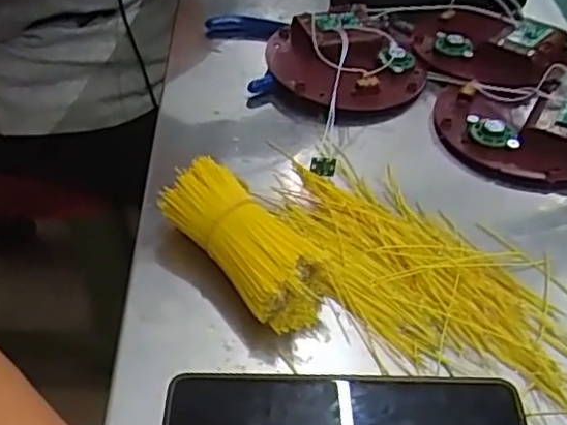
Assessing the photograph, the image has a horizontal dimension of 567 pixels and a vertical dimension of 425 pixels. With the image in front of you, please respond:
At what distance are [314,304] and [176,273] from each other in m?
0.088

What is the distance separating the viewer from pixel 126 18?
0.721 metres

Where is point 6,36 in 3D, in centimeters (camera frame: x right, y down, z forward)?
(-27.2, -17.3, 65.2)

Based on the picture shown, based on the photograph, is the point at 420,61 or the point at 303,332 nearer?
the point at 303,332

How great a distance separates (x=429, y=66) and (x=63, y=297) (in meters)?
0.876

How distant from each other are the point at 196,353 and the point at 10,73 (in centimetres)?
50.0

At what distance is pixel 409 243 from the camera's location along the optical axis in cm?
38.8

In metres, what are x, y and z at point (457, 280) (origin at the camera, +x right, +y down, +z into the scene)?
(0.094, 0.037, 0.370)

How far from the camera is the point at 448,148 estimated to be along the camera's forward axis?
0.462 metres

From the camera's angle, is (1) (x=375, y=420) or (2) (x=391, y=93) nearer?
(1) (x=375, y=420)

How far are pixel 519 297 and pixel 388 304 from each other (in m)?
0.072

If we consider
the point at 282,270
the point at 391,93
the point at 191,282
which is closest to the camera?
the point at 282,270

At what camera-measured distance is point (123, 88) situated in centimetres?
73.4

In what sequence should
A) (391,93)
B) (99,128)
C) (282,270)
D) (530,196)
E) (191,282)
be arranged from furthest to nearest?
(99,128) → (391,93) → (530,196) → (191,282) → (282,270)

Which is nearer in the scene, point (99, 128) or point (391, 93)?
point (391, 93)

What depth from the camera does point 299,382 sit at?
1.042 feet

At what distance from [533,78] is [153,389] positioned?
329 millimetres

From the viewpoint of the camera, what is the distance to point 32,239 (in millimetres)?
1315

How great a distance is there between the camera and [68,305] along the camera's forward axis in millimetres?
1178

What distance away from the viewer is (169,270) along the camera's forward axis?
0.392 meters

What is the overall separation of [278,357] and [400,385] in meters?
0.065

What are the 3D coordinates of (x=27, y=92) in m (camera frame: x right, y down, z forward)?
(-0.279, -0.131, 0.722)

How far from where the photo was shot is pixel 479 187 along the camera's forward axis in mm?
445
